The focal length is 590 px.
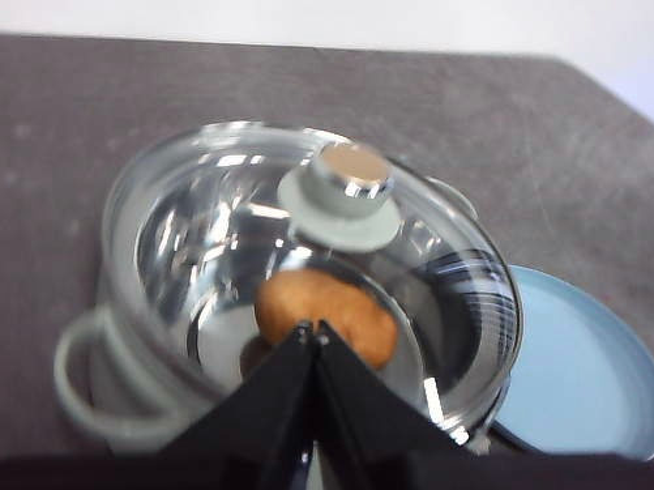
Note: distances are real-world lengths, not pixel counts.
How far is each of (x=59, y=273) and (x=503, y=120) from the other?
26.32 inches

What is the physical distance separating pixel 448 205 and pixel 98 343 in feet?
0.814

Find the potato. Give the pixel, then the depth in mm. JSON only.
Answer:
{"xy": [313, 295], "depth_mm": 365}

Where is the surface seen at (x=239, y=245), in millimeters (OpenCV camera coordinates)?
(-63, 0, 428)

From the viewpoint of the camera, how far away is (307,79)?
81.4 cm

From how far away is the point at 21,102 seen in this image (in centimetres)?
59.7

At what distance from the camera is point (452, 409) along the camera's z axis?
0.309 meters

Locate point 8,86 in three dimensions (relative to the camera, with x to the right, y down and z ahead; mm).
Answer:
(-333, -165, 609)

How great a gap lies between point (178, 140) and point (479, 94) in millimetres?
666

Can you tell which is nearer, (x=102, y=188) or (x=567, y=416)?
(x=567, y=416)

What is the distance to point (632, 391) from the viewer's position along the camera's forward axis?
1.699ft

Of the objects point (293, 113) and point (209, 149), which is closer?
point (209, 149)

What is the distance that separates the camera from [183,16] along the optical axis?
78.1 centimetres

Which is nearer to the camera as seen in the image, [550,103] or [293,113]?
[293,113]

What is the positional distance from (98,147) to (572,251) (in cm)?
51.8

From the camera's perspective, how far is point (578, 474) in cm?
5.6

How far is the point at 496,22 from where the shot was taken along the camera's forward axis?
1.050 meters

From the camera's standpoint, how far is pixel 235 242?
0.426 metres
